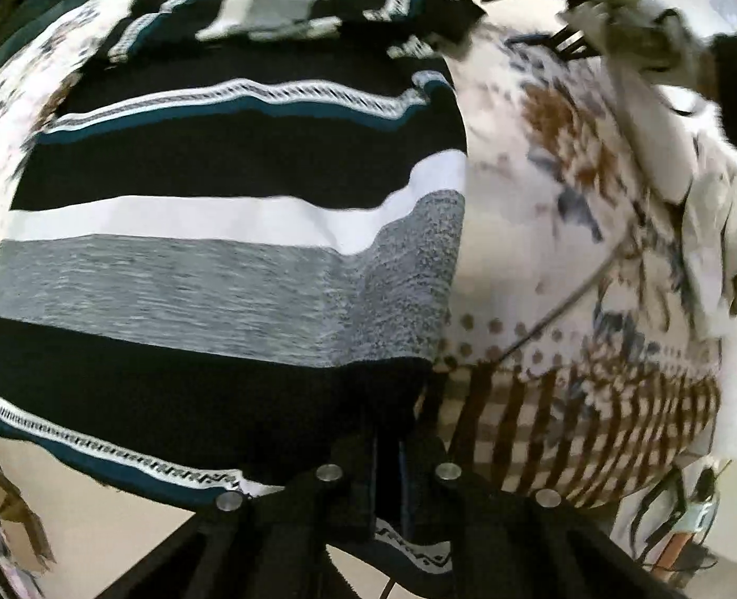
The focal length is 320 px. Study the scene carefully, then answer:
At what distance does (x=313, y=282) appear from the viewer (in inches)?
4.83

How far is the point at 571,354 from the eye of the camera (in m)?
0.152

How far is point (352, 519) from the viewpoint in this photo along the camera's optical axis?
62 millimetres

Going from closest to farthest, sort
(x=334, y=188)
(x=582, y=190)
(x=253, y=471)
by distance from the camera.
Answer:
1. (x=253, y=471)
2. (x=334, y=188)
3. (x=582, y=190)

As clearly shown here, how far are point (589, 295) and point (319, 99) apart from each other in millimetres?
187

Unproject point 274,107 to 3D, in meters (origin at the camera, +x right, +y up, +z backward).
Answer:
(-0.048, 0.097, -0.136)

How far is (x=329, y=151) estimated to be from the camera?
0.450 ft

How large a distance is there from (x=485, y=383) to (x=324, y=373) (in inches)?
3.11

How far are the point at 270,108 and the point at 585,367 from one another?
8.69 inches

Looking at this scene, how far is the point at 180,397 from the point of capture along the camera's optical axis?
105 millimetres

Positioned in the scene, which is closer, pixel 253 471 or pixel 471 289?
pixel 253 471

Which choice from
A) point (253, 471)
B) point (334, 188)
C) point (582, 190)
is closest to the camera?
point (253, 471)

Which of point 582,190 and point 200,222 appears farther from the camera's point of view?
point 582,190

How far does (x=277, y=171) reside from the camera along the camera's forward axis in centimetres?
13.2

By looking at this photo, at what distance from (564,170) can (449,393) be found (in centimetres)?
16.7

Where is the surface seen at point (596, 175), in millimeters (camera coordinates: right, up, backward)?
(167, 96, -180)

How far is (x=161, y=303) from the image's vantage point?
112 millimetres

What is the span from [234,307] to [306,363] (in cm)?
3.6

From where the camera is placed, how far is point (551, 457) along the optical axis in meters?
0.140

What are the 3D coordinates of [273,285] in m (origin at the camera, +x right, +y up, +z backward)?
(-0.036, 0.006, -0.119)

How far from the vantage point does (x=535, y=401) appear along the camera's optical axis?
0.473 feet

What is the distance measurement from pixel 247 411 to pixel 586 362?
178 millimetres
